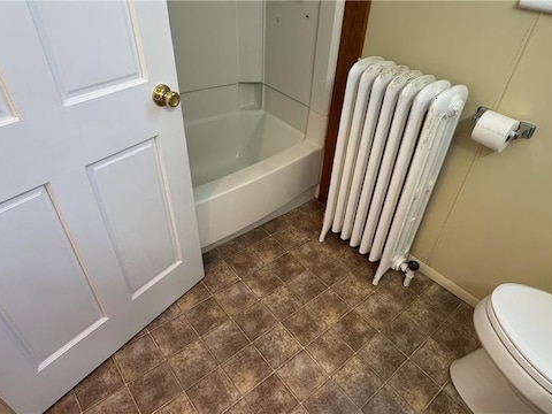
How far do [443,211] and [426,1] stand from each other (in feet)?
2.56

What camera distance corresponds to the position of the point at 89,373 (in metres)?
1.25

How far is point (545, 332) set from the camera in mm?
929

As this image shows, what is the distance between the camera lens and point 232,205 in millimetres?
1588

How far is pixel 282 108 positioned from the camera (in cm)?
192

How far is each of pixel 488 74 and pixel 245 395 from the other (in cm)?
134

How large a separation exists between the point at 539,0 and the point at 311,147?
1.06 m

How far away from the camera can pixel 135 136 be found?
38.8 inches

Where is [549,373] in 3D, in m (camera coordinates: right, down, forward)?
(0.69, 0.42, 0.85)

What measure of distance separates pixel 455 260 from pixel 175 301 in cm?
122

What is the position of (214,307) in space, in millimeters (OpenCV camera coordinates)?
(-257, 425, 1483)

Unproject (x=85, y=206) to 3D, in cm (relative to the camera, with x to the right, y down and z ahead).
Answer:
(-51, 0, 96)

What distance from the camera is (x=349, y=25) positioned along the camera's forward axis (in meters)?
1.41

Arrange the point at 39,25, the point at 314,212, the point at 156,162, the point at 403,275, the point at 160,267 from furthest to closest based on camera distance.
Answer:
the point at 314,212
the point at 403,275
the point at 160,267
the point at 156,162
the point at 39,25

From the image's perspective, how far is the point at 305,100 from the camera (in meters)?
1.74

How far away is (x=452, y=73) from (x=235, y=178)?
3.14 ft

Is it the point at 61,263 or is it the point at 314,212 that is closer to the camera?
the point at 61,263

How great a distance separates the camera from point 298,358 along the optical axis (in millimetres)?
1311

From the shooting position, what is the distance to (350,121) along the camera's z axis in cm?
134

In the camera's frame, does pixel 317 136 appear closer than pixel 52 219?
No

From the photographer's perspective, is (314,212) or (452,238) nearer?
(452,238)

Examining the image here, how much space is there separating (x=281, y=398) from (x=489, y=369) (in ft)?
2.34

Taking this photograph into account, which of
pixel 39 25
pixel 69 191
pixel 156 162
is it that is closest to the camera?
pixel 39 25
